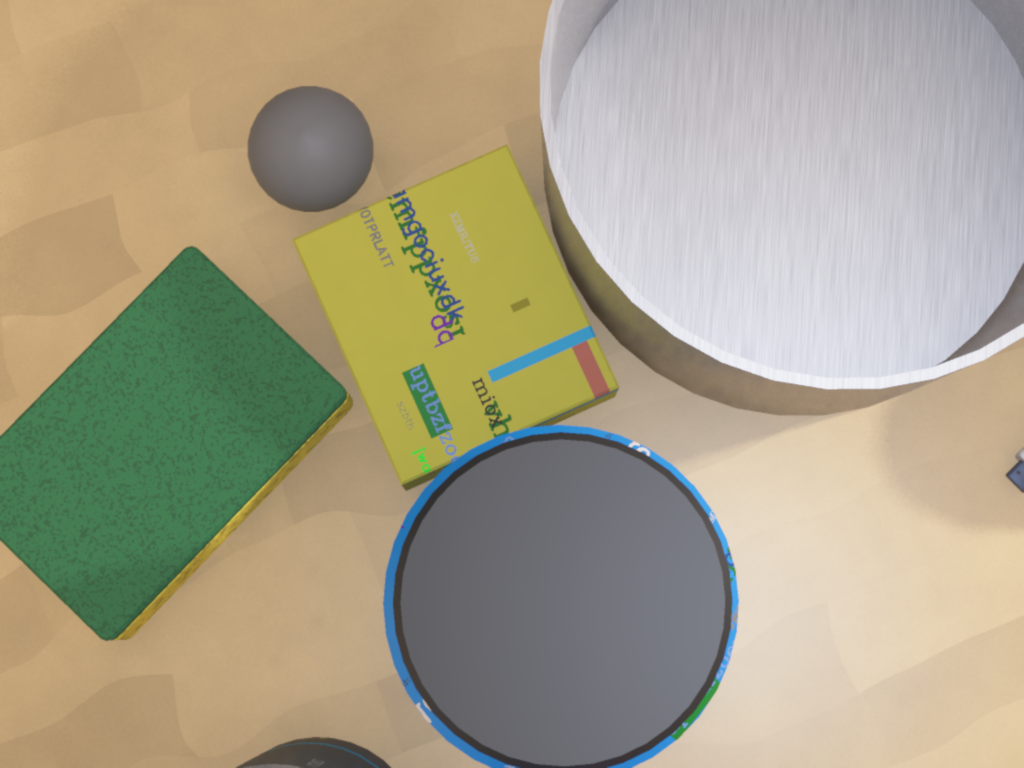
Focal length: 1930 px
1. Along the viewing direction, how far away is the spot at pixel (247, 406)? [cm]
The camera is separated from the spot at pixel (247, 406) by 59.3 cm.
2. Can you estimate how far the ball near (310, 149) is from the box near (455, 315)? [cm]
Taking depth into account, the box near (455, 315) and the ball near (310, 149) are 6.8 cm apart.
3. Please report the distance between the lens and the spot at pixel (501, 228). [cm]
The camera depth at the spot at pixel (501, 228) is 60.0 cm.
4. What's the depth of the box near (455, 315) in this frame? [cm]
The distance between the lens and the box near (455, 315) is 59.7 cm.
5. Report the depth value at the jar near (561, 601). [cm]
The jar near (561, 601) lies at roughly 46.4 cm from the camera.
